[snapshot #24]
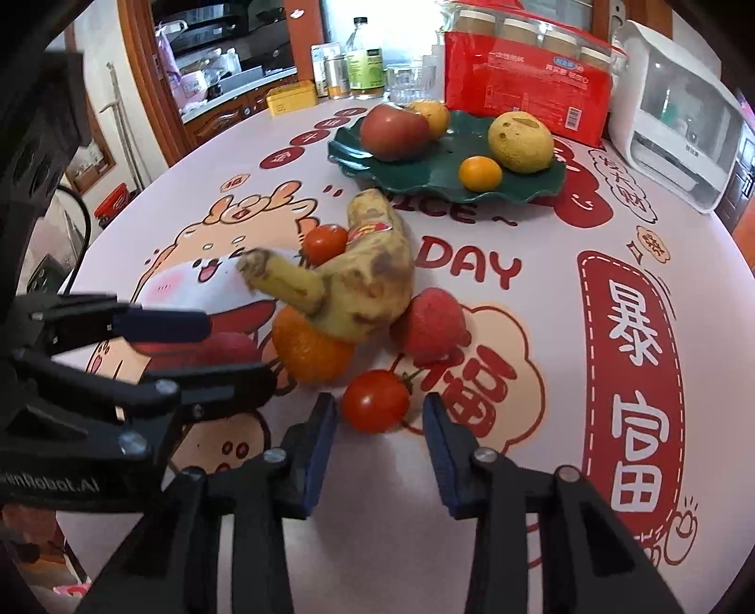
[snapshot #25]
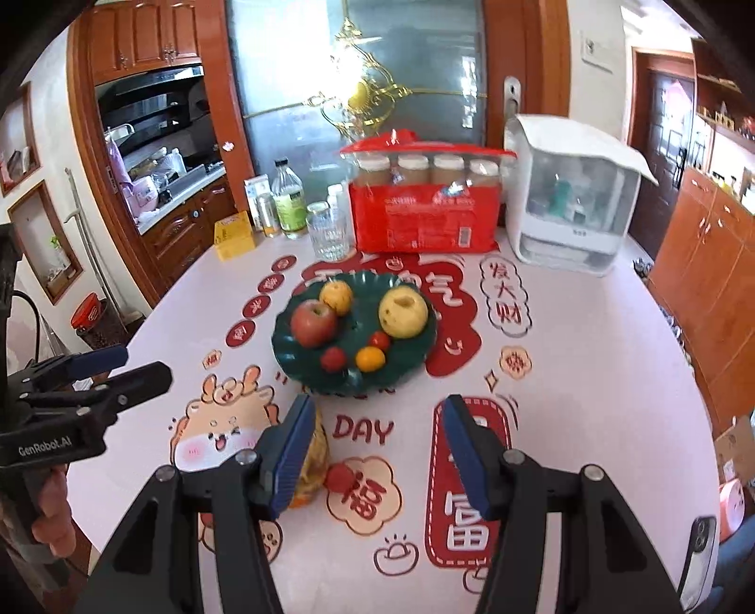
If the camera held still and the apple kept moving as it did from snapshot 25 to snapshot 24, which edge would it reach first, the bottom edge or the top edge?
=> The top edge
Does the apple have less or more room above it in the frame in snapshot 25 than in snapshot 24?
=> More
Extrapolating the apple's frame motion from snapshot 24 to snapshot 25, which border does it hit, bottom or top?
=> Bottom
